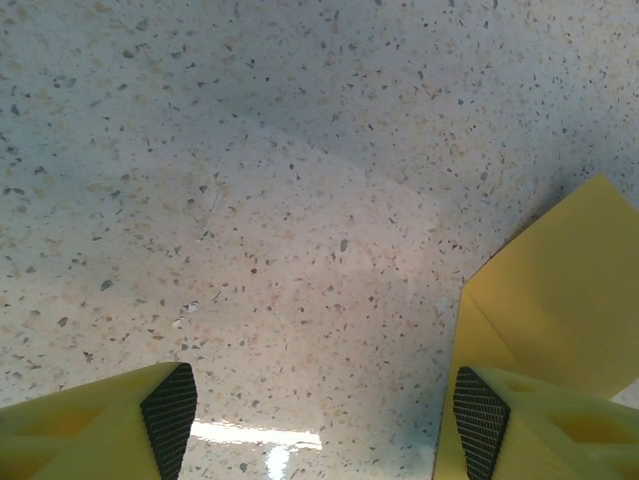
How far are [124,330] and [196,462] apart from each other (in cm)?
6.4

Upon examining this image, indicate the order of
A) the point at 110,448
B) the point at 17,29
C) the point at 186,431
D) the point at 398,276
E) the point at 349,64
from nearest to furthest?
the point at 110,448 < the point at 186,431 < the point at 17,29 < the point at 349,64 < the point at 398,276

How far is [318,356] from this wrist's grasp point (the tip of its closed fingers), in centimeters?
8.4

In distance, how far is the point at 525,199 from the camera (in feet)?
0.693

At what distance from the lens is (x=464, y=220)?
0.197m

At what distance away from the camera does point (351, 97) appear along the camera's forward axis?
168 mm

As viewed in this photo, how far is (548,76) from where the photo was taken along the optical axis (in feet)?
0.682

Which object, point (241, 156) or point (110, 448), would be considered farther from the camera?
point (241, 156)

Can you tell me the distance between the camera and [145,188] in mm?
142

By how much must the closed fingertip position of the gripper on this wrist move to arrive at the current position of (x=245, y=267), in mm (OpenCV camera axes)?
(-32, -23, 65)

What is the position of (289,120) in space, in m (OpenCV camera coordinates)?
(-0.012, -0.048, 0.159)

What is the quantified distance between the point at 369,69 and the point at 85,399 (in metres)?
0.157

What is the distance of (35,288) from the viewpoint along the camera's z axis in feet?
0.434

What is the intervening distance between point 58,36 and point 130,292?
9.0 cm

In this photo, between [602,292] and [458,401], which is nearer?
[458,401]

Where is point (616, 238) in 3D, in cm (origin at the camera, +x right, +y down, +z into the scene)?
(15.5, 0.0, 20.1)

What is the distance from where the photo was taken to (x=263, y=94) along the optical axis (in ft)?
0.504

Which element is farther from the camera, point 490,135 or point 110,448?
point 490,135

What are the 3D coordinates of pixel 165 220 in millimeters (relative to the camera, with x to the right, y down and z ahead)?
(-58, -7, 145)

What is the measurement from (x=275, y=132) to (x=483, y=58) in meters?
0.115

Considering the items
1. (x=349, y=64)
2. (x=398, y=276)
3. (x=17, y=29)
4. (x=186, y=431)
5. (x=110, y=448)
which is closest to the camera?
(x=110, y=448)

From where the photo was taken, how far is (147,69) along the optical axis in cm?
13.8

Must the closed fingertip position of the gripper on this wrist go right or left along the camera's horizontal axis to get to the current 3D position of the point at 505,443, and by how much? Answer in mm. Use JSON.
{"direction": "right", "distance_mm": 33}

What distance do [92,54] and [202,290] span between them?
9.2cm

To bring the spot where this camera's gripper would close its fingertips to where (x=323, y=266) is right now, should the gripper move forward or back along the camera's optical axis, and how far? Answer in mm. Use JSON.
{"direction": "forward", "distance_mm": 78}

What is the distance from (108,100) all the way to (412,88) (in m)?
0.126

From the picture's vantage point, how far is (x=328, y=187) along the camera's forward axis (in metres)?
0.168
